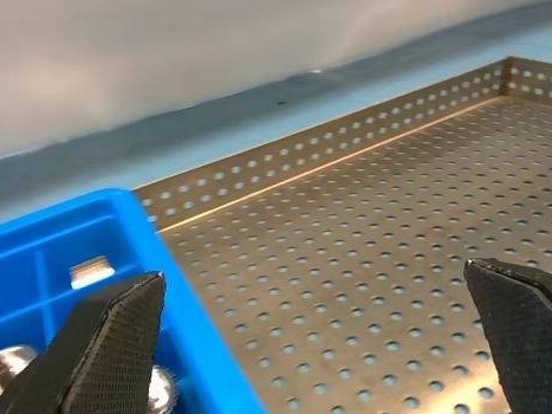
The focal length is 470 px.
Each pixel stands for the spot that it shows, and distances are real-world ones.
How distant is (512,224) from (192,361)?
25.7cm

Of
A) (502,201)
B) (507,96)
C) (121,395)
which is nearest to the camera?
(121,395)

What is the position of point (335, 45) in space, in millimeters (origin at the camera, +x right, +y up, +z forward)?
(77, 213, 618)

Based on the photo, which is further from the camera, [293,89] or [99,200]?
[293,89]

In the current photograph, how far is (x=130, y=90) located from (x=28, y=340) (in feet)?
1.187

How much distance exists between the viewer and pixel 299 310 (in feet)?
0.905

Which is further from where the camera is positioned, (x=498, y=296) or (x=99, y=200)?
(x=99, y=200)

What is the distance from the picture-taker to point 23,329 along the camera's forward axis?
22.1 cm

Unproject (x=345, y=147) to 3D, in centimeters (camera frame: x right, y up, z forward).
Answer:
(6.3, 5.4, 42.8)

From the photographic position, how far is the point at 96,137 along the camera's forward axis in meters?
0.508

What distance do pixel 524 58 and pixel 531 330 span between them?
0.466 meters

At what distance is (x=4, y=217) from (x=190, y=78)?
0.261 meters

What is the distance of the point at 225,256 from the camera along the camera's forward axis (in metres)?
0.326

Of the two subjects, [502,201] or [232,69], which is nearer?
[502,201]

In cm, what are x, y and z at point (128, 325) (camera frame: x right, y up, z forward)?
(-2.7, -2.1, 8.3)

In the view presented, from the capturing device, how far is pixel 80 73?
19.39 inches

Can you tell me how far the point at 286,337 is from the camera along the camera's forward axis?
259 millimetres

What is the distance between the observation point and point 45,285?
0.805 ft

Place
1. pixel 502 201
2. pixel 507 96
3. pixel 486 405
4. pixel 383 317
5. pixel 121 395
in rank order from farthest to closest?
pixel 507 96
pixel 502 201
pixel 383 317
pixel 486 405
pixel 121 395

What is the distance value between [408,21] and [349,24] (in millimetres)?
103

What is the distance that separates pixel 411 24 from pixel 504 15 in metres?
0.190

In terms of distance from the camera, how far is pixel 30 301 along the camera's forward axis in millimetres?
262

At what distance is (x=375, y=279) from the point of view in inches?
11.50
